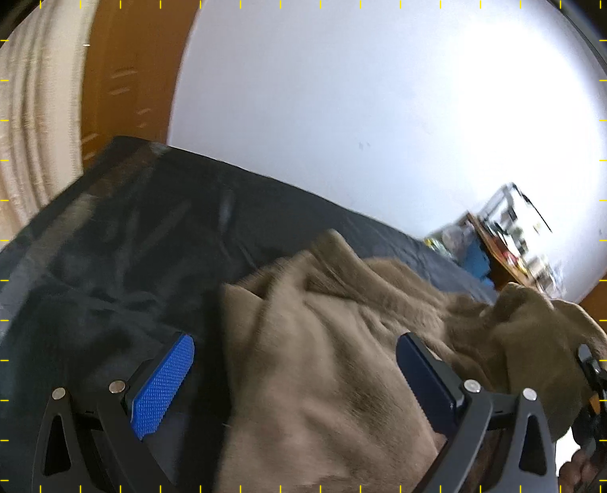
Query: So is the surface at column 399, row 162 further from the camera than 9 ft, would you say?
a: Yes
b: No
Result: b: No
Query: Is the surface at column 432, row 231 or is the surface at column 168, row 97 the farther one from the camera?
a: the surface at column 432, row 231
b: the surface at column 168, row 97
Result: a: the surface at column 432, row 231
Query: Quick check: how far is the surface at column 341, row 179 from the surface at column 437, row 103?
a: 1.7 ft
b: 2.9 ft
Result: b: 2.9 ft
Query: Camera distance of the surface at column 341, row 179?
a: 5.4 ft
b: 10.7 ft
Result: a: 5.4 ft
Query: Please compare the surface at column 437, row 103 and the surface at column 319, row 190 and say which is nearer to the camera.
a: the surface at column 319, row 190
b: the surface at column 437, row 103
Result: b: the surface at column 437, row 103
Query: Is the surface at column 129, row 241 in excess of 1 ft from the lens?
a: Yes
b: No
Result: b: No
